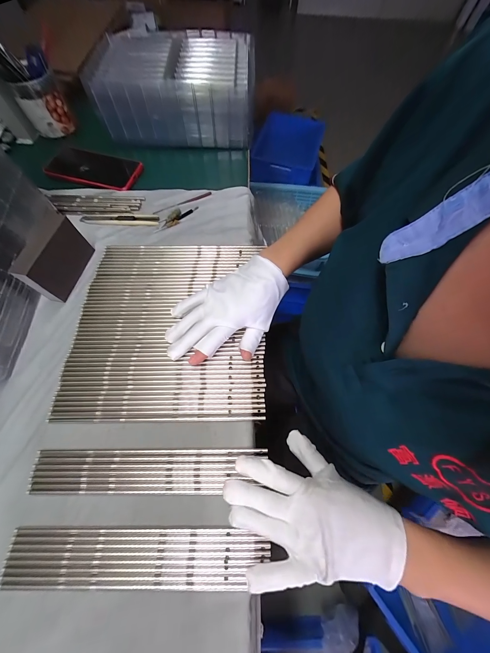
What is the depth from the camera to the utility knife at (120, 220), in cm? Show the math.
Edge pixels: (80, 219), (159, 220)
Real size across the view: about 13.3 cm
Size in the image = sqrt((159 - 80)^2 + (220 - 219)^2) = 79 px
Focal length: about 250 px
Distance from the camera = focal length * real size / size in the image = 250 * 13.3 / 79 = 42.1 cm
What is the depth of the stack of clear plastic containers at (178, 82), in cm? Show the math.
Edge pixels: (82, 84), (254, 84)
Real size across the view: about 32.8 cm
Size in the image = 254 - 82 = 172 px
Distance from the camera = focal length * real size / size in the image = 250 * 32.8 / 172 = 47.7 cm
